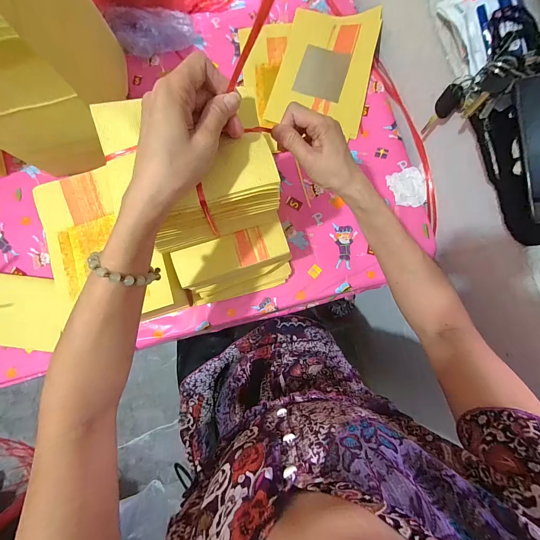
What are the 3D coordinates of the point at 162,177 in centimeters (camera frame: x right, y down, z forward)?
(-8.4, -7.2, 21.3)

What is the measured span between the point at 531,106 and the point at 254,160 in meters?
0.433

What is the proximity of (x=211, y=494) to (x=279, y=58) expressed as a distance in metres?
0.660

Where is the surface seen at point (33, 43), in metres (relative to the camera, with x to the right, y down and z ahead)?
(-0.245, -0.234, 0.285)

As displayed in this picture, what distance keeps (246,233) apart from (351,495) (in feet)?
0.998

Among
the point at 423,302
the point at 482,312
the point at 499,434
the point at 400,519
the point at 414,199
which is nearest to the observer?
the point at 400,519

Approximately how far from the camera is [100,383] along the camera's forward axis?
0.248 m

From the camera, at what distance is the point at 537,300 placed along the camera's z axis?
343 millimetres

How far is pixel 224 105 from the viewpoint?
0.239 metres

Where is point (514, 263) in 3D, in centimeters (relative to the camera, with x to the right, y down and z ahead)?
(32.2, -0.9, 36.1)

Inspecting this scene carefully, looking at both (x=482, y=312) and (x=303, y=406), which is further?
(x=482, y=312)

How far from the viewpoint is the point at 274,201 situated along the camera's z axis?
0.313 m

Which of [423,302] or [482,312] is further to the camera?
[482,312]

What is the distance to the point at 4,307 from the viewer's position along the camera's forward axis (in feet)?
1.511

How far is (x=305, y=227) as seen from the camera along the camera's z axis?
1.590ft

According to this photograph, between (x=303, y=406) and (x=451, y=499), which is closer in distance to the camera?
(x=451, y=499)

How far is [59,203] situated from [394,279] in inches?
19.56

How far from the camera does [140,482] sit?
110.9cm

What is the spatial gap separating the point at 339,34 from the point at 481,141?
36.2cm

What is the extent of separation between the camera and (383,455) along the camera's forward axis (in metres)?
0.229

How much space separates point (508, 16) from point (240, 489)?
608 mm

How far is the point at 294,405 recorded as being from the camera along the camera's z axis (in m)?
0.359

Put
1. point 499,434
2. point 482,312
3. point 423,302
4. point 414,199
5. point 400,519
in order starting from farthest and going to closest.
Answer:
1. point 414,199
2. point 482,312
3. point 423,302
4. point 499,434
5. point 400,519
